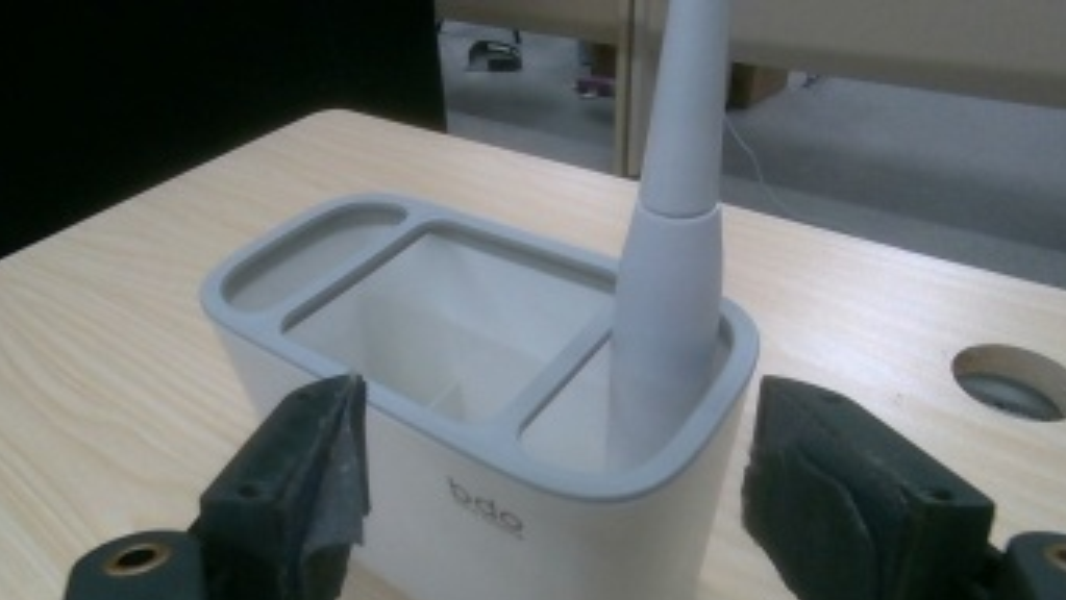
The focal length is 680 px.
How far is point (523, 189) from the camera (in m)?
0.454
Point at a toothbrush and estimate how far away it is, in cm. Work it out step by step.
Pixel: (670, 273)
Endpoints: (630, 231), (720, 238)
Size in pixels = sqrt((720 - 630)^2 + (238 - 231)^2) = 90 px
Physical size ≈ 1.8 cm
Distance = focal length * physical size / size in pixels = 680 * 1.8 / 90 = 13.6 cm
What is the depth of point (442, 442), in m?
0.144
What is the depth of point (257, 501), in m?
0.067
